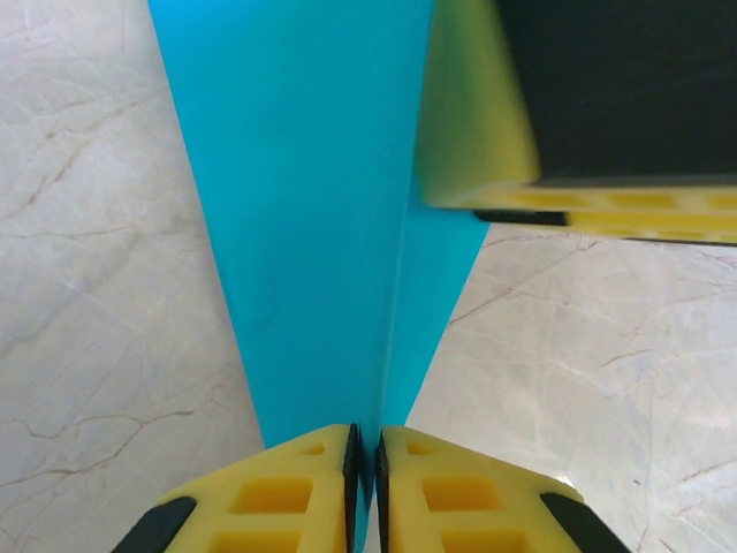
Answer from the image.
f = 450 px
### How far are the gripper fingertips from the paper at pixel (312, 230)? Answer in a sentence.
Right now, the paper at pixel (312, 230) is 0.059m from the gripper tips.

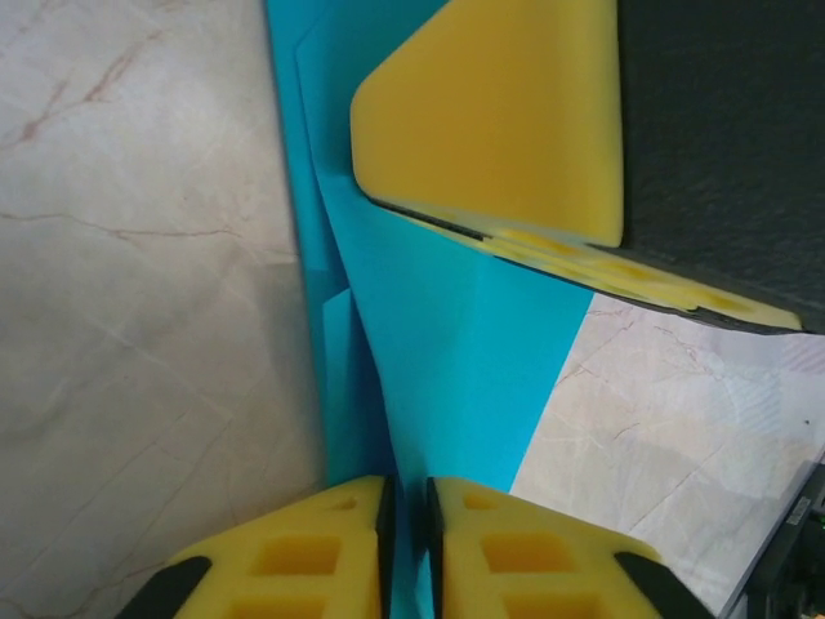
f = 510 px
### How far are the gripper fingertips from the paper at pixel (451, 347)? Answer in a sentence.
Right now, the paper at pixel (451, 347) is 0.031m from the gripper tips.

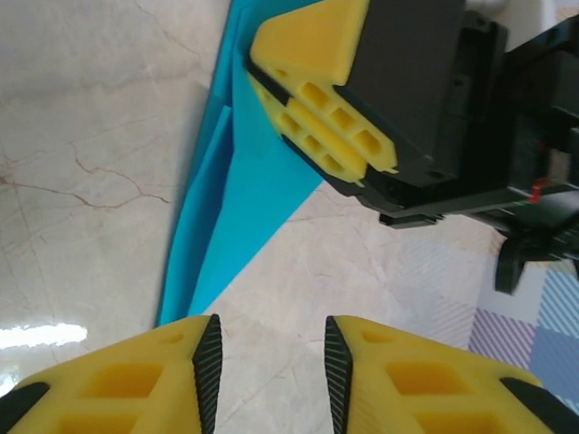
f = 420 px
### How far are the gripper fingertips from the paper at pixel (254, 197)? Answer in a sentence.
Right now, the paper at pixel (254, 197) is 0.088m from the gripper tips.

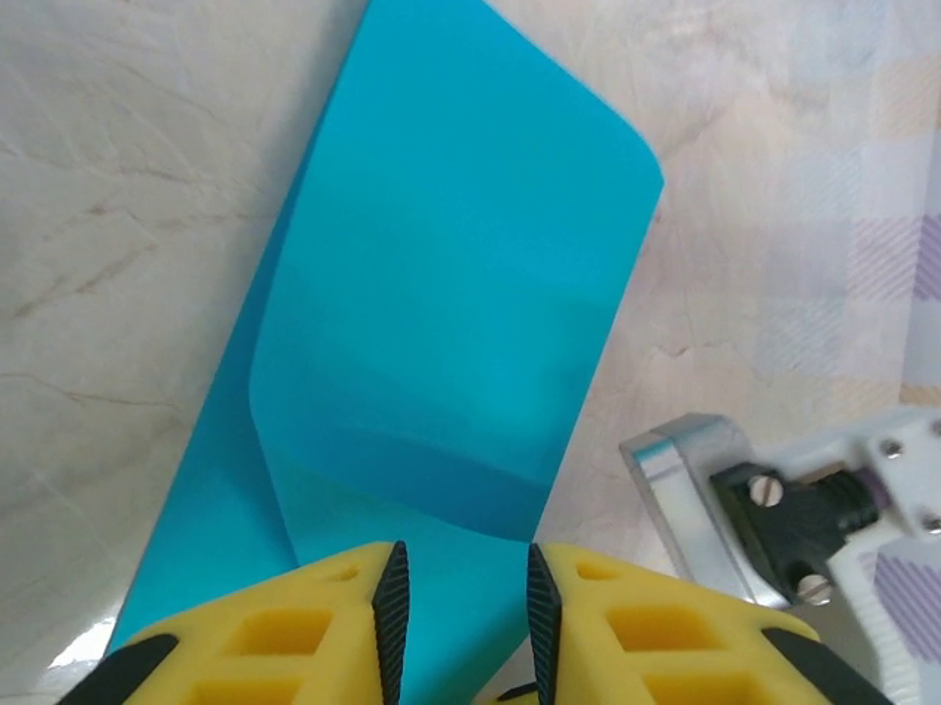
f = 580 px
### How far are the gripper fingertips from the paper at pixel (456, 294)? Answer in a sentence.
Right now, the paper at pixel (456, 294) is 0.070m from the gripper tips.

